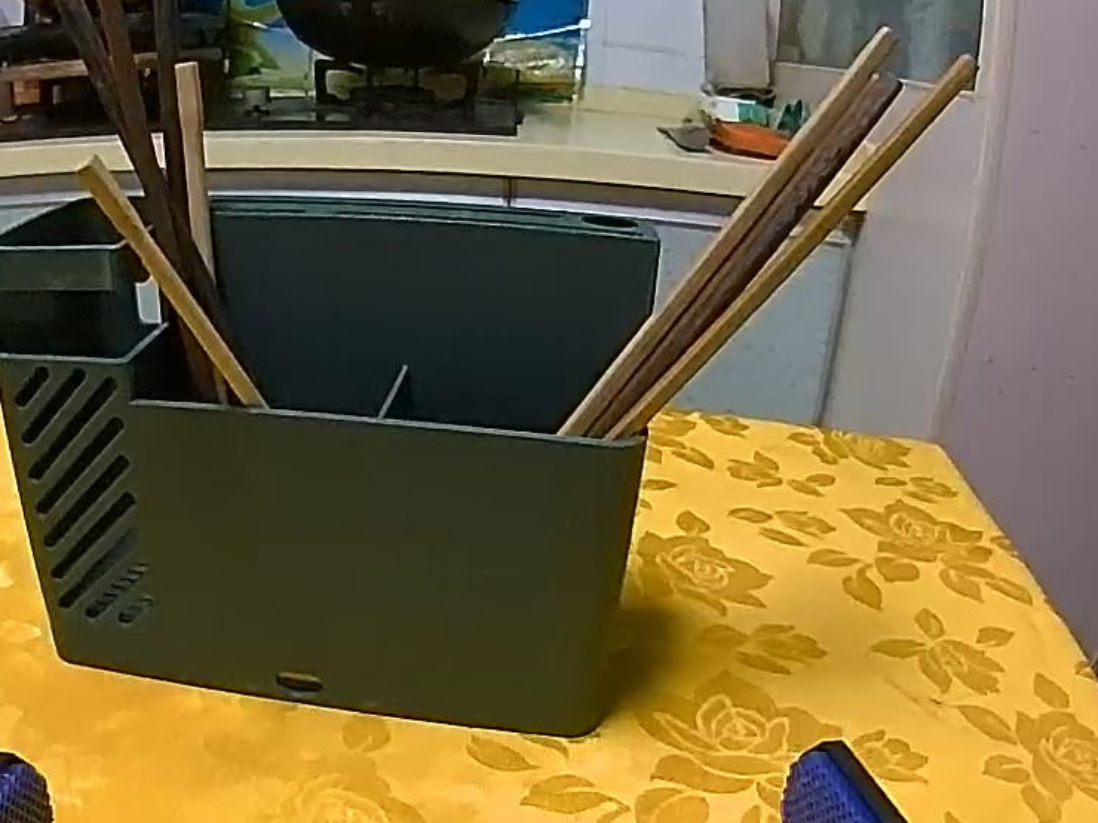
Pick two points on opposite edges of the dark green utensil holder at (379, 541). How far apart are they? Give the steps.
Real size: about 17.1 cm
Edge pixels: (289, 697), (322, 201)
Apparent size = sqrt((322 - 289)^2 + (697 - 201)^2) = 497 px
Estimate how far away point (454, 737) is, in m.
0.308
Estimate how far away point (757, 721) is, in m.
0.314
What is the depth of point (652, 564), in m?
0.405
